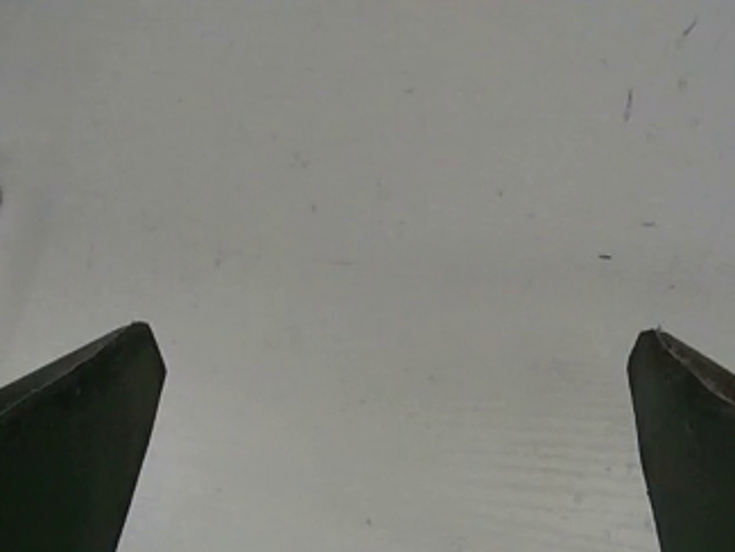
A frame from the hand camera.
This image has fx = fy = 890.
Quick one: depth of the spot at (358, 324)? 361 millimetres
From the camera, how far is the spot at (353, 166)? 390 millimetres
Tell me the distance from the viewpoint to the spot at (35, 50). 475 millimetres
